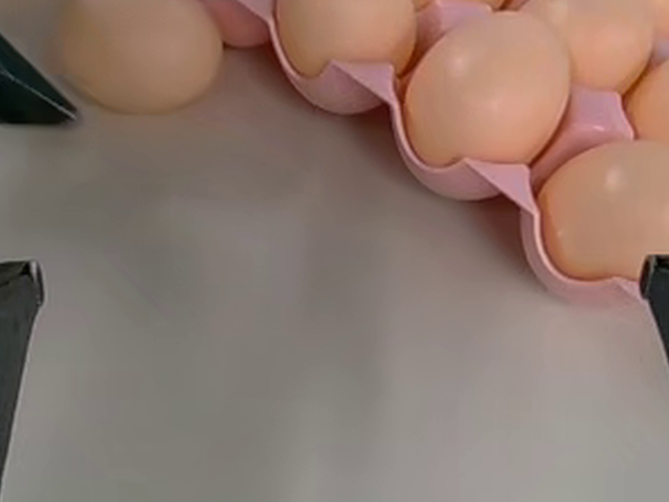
Operator: Is it more than 0.4 metres from the camera to point (519, 404)? Answer yes or no.
Robot: No
Operator: Can you tell me whether point (305, 478) or point (269, 302) is closer to the camera?
Robot: Point (305, 478)
Operator: Which object lies further away from the lens, point (433, 257) or point (226, 428)?
Robot: Point (433, 257)
